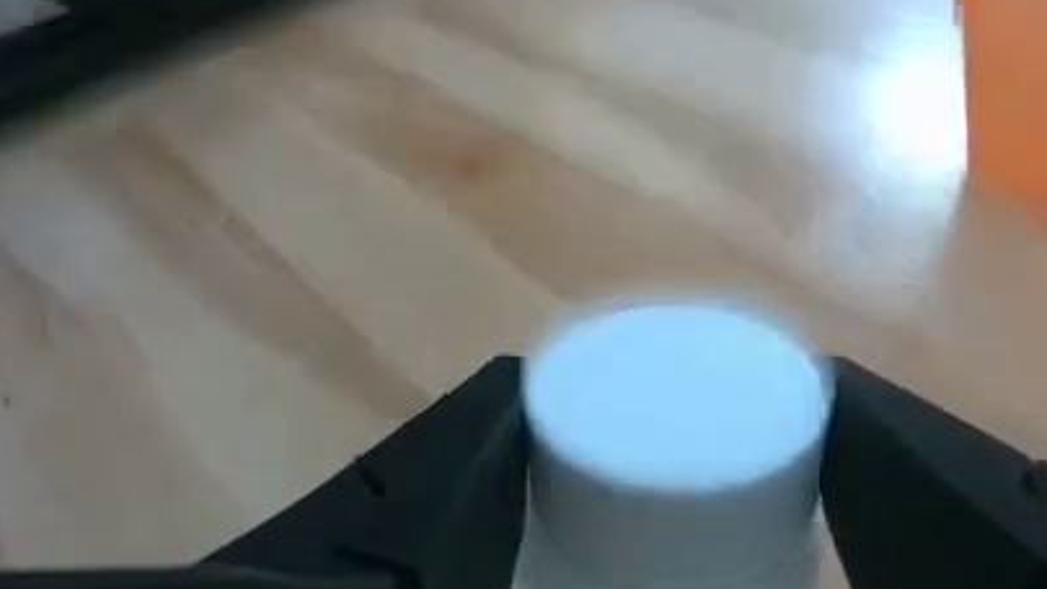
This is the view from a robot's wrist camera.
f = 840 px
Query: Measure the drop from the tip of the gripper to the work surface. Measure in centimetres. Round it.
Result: About 5 cm.
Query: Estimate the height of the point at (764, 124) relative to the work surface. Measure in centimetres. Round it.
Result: About 0 cm.
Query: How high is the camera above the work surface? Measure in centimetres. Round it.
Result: About 14 cm.
